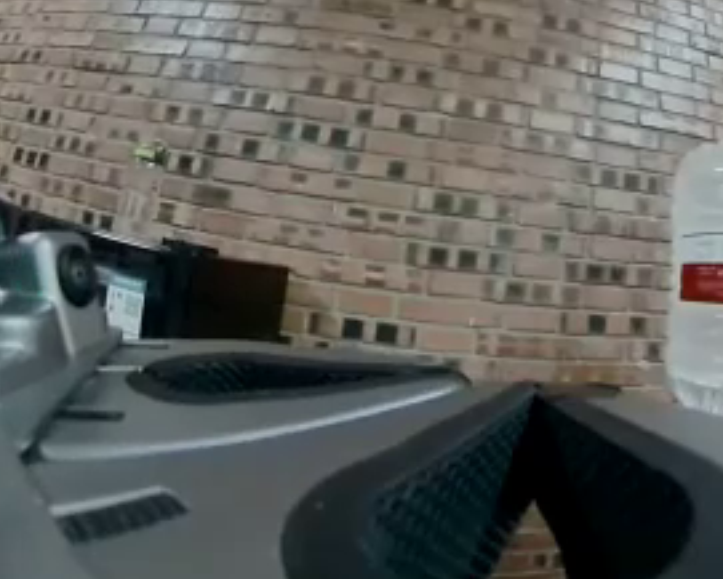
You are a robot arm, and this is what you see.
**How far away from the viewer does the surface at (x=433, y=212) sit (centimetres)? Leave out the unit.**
85.7

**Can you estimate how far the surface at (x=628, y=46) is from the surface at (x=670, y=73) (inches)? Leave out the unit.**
5.6

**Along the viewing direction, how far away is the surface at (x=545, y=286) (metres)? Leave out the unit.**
0.815

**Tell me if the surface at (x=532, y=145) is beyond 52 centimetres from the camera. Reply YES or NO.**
YES.

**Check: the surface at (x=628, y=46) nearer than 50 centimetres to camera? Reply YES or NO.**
NO.

